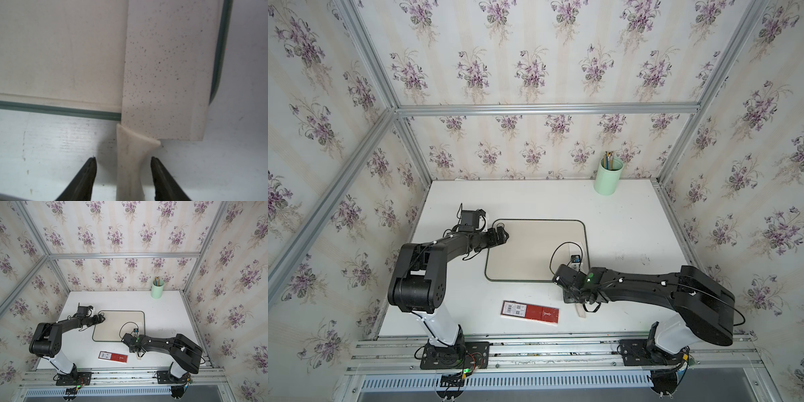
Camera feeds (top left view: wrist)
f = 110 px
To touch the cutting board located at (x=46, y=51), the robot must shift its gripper six centimetres left, eight centimetres up and three centimetres forward.
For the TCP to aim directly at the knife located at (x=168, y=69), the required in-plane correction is four centimetres right and seven centimetres up.
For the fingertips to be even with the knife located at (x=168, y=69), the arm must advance two centimetres.
